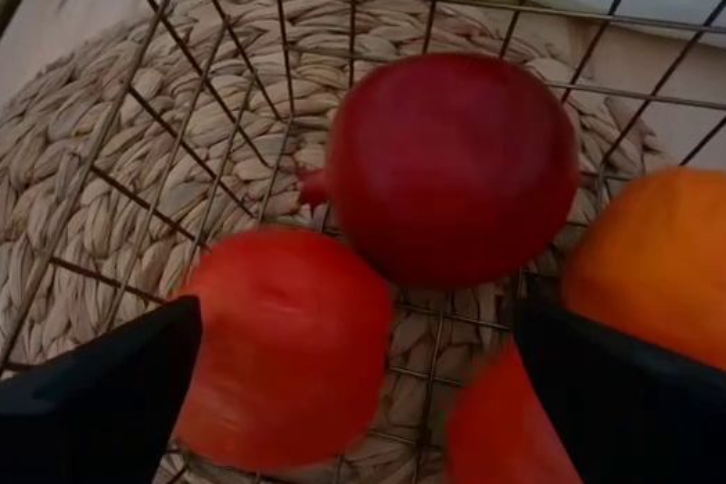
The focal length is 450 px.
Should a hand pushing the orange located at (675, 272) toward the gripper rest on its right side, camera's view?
yes
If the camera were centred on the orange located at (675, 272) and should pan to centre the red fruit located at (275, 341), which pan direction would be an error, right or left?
right
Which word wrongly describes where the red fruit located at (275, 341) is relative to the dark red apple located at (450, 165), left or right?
right
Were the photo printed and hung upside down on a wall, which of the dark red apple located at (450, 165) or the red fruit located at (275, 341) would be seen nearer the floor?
the dark red apple
